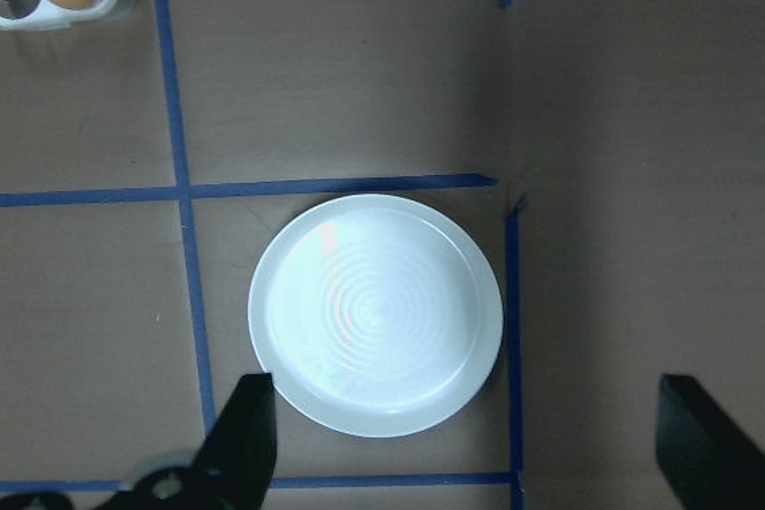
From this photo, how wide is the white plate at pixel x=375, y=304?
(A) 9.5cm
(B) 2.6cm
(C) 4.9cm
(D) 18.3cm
D
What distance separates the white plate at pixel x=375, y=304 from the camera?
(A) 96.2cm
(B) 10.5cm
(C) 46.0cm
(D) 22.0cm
C
